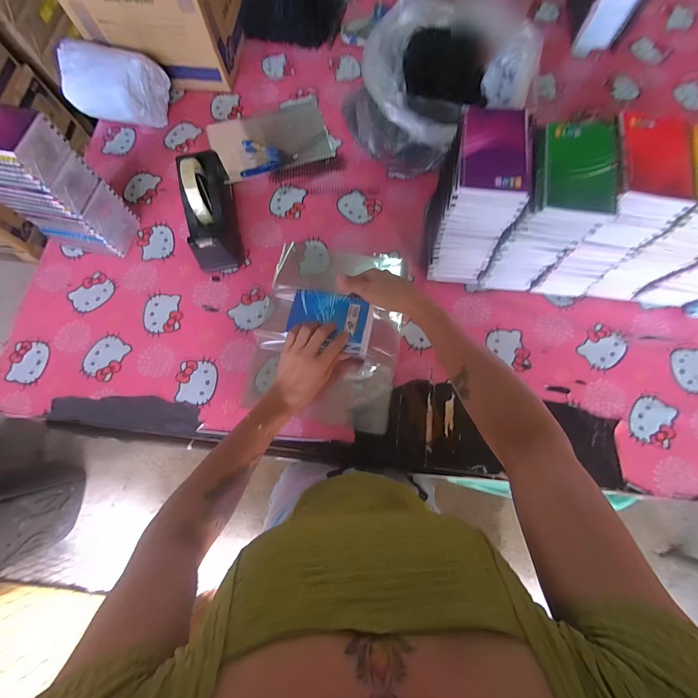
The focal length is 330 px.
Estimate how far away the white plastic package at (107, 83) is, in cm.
70.1
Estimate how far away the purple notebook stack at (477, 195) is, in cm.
51.3
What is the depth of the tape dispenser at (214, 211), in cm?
59.9
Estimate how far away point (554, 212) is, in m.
0.45
